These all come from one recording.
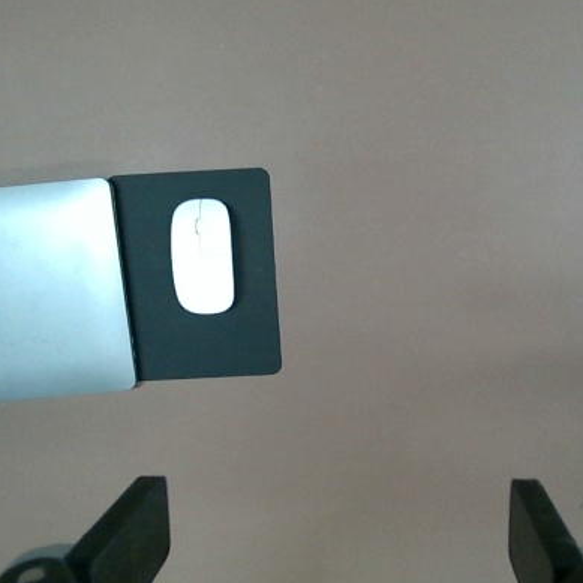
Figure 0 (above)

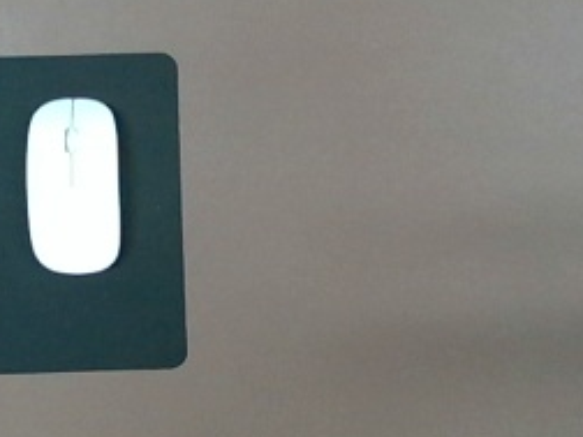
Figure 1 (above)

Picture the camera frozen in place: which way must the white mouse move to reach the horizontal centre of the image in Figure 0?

right

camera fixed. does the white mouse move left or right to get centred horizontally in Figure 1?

right

